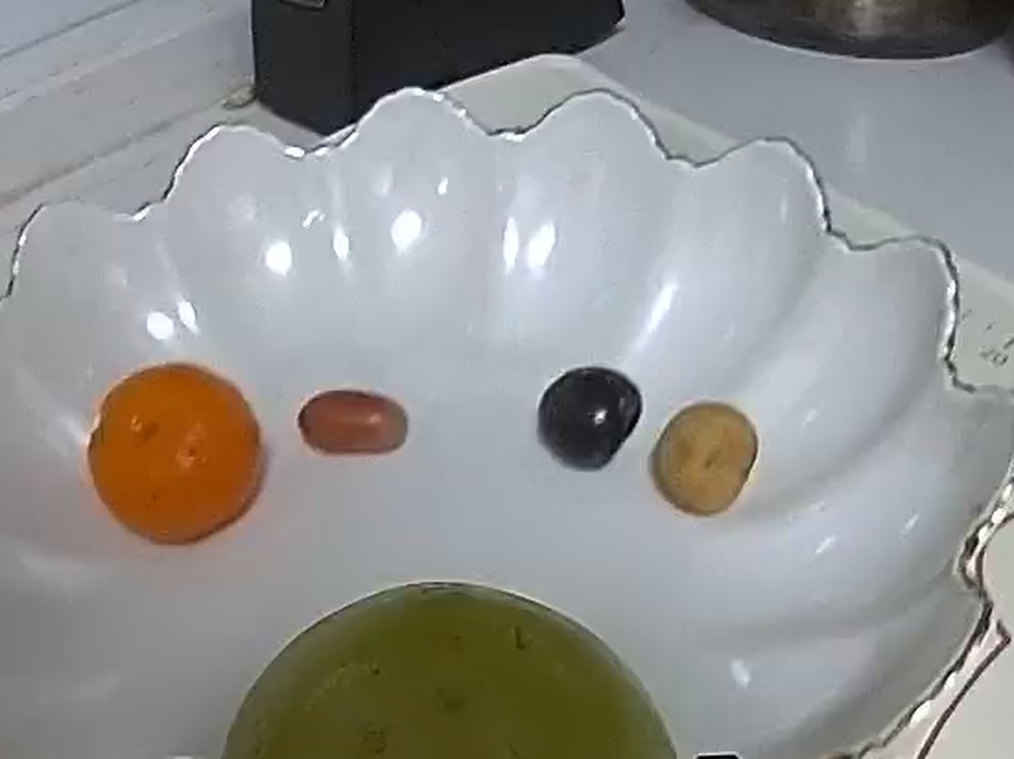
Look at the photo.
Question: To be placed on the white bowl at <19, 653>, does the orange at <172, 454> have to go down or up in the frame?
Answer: down

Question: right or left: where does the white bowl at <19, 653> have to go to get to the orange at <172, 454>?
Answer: right

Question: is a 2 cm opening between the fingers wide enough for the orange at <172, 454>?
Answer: nope

